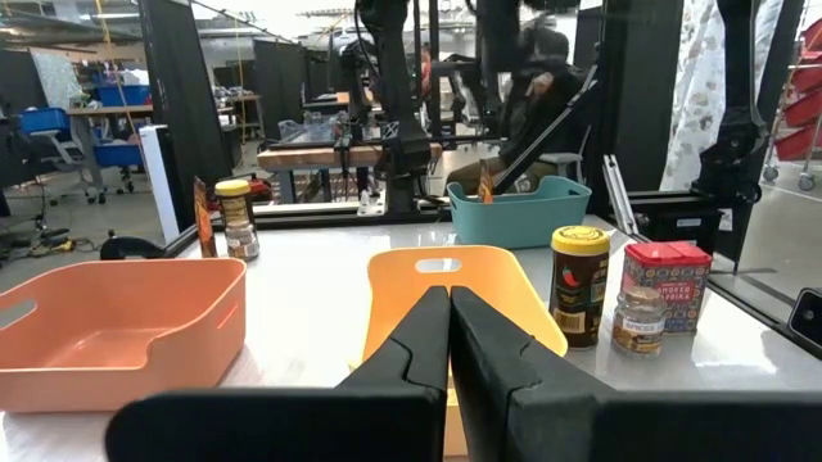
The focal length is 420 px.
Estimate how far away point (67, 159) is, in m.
3.727
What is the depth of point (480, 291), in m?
0.417
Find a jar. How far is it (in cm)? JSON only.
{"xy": [640, 302], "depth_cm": 36.0}
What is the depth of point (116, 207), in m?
3.973
